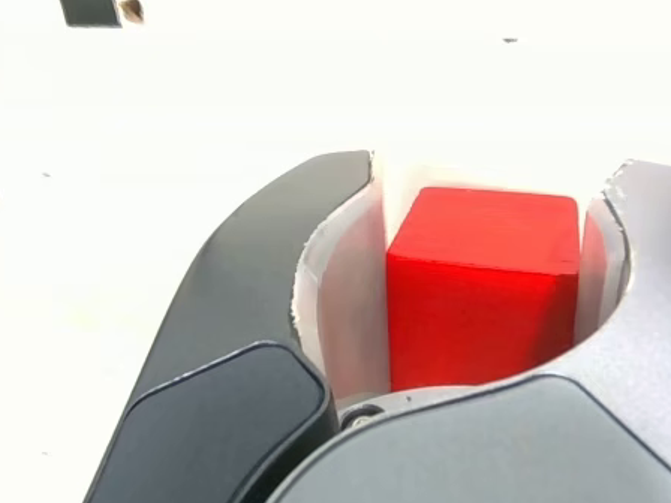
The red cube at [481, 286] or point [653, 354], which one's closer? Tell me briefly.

Point [653, 354].

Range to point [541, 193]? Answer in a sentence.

That's 0.161 metres.

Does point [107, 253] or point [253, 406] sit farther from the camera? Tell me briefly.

point [107, 253]

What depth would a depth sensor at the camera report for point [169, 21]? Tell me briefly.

Somewhere near 0.173 metres.

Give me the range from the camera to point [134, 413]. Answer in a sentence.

Its depth is about 0.071 metres.

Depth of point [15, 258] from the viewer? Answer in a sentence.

That's 0.242 metres.

